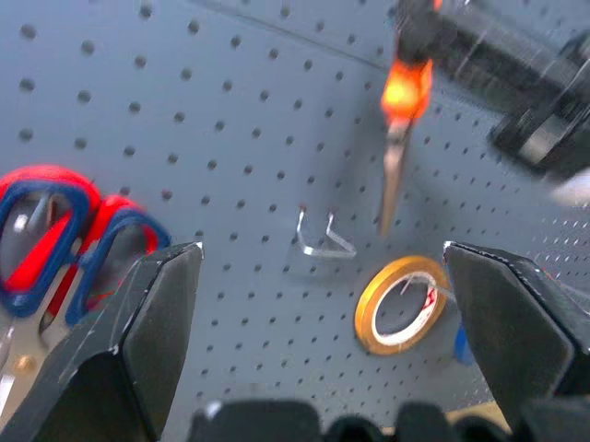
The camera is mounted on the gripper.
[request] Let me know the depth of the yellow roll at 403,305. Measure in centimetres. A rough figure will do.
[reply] 35 centimetres
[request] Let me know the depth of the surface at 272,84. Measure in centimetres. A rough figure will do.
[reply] 22 centimetres
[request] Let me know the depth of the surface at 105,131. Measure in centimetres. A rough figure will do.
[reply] 20 centimetres
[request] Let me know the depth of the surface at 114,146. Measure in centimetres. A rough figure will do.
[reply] 20 centimetres
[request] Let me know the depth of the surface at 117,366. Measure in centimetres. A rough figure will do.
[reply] 6 centimetres
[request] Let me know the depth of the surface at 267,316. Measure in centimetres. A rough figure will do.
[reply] 29 centimetres
